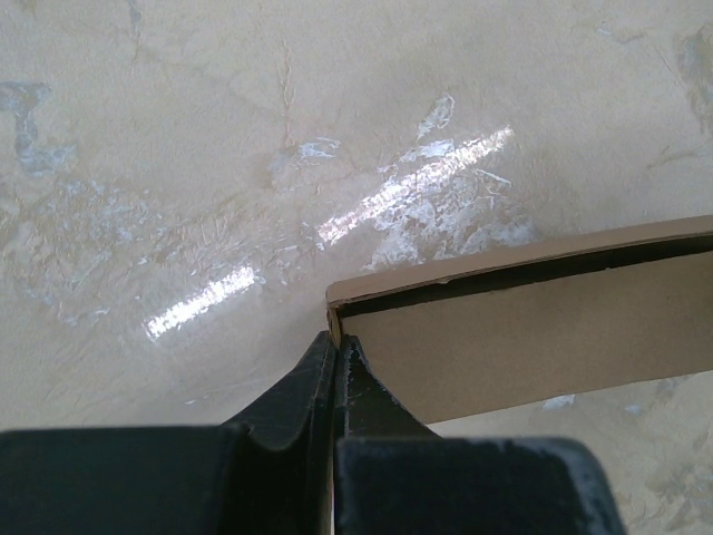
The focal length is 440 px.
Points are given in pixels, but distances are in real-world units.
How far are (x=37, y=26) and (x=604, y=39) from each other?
0.340 m

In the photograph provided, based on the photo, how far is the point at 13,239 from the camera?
0.250 meters

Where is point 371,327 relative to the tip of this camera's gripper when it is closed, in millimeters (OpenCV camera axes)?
(11, -3, 20)

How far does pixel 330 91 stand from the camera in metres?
0.259

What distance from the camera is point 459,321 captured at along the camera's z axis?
170 mm

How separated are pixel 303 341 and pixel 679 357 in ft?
0.609

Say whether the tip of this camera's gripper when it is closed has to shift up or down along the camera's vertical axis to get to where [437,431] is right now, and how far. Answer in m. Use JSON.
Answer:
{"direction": "down", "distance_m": 0.073}

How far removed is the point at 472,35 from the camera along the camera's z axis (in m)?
0.263

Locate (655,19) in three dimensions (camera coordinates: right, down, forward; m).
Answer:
(0.183, -0.158, 0.269)

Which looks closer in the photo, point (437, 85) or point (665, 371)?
point (665, 371)

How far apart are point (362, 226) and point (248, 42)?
12.8 cm

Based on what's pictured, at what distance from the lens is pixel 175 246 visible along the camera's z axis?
25.5cm

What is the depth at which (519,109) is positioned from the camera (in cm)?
26.5

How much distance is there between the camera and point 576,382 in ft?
0.581

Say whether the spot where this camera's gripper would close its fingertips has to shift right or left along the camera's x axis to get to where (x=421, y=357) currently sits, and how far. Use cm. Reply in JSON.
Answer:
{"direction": "right", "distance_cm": 3.1}

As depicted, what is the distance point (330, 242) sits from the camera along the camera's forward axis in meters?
0.259

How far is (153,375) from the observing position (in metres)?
0.254

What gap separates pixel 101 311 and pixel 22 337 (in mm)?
48

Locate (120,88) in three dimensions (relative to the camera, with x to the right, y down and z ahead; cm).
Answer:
(-14.3, -10.7, 25.2)

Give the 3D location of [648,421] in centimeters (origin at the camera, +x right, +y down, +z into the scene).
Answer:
(18.0, 9.5, 27.1)

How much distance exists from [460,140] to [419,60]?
55 mm

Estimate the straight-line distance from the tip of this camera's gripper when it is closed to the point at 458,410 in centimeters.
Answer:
6.2

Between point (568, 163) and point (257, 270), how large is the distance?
20.1 cm

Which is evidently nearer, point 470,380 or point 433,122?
point 470,380
